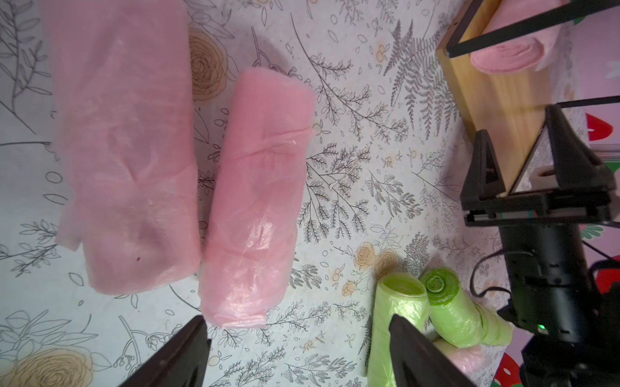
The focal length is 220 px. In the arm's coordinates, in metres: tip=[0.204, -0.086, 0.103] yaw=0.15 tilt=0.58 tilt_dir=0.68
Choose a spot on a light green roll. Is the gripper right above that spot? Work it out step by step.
Light green roll: pixel (455, 316)
Where the gripper would land: (267, 275)
Offset right in the image: about 0.246 m
Offset up in the image: about -0.118 m
Image right, in the arm's axes = (cos(yaw), sin(yaw)) = (cos(0.15), sin(0.15)) = (0.989, 0.149)
Image up, in the arm's axes = (-sin(yaw), cos(yaw)) = (-0.149, 0.989)
Move = offset right * image right + offset up * image up = 0.246 * (0.989, 0.149) + (-0.118) * (-0.149, 0.989) = (0.261, -0.080) m
New position = tip + move = (0.204, -0.086) + (0.261, -0.080) = (0.465, -0.166) m
Length of the move = sqrt(0.261^2 + (-0.080)^2) = 0.273 m
Lined up (within 0.02 m)? 0.273 >= 0.02, so no
